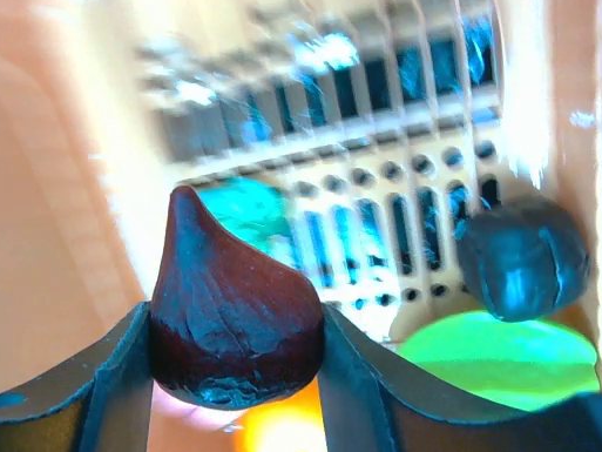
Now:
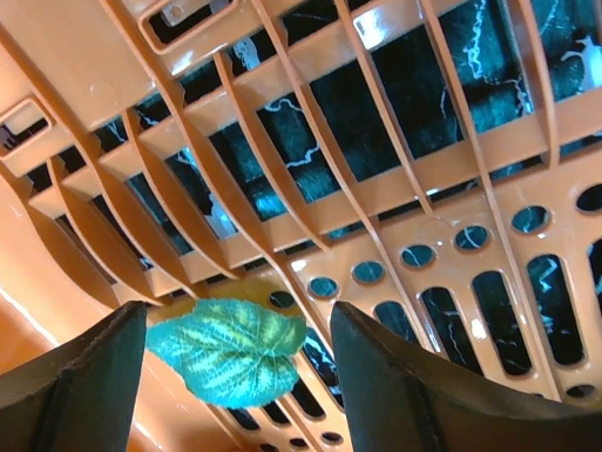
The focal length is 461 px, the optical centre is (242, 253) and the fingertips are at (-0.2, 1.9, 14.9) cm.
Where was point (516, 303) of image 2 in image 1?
[411, 218]
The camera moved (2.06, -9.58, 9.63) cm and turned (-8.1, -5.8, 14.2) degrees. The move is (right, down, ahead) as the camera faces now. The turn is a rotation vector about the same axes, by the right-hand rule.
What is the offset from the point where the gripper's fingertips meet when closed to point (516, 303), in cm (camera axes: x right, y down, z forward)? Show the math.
In image 1: (411, 218)
Lens distortion: small
Without the rotation = (411, 218) rotated by (8.1, 5.8, -14.2) degrees = (448, 99)
Shift in y = 99 - 303 = -204 px
Pixels from centre = 99 - 253 = -154 px
Depth = (focal length × move down - pixels from centre × move ahead) / shift = (461 × (-9.58) - (-154) × 9.63) / (-204) = (-4416.38 - (-1483.02)) / (-204) = -2933.36 / (-204) = 14.4 cm
Right of the camera = (x - centre x) × depth / focal length = (516 - 242) × 14.4 / 461 = 8.6 cm
Down from the camera = (y - centre y) × depth / focal length = (303 - 253) × 14.4 / 461 = 1.6 cm
From the fingertips = (right, down, depth) - fingertips = (8.6, 1.6, 14.4) - (-0.2, 1.9, 14.9) = (8.8, -0.3, -0.5) cm
Between the fingers? no
